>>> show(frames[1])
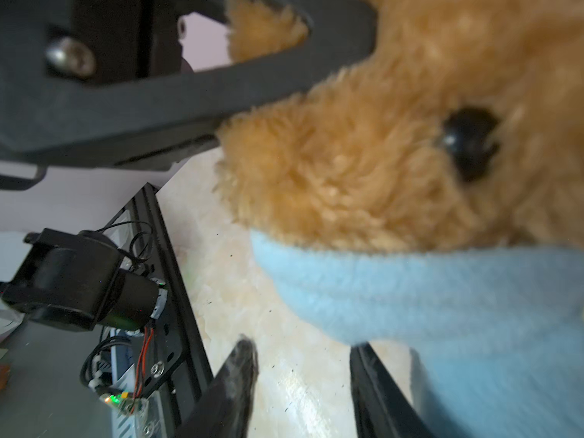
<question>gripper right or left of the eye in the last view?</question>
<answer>left</answer>
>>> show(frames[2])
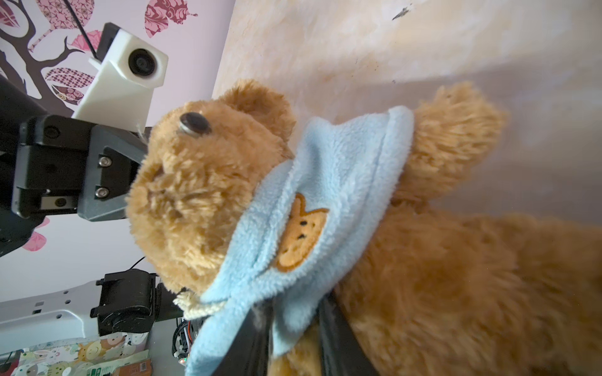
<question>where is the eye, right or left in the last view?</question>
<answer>left</answer>
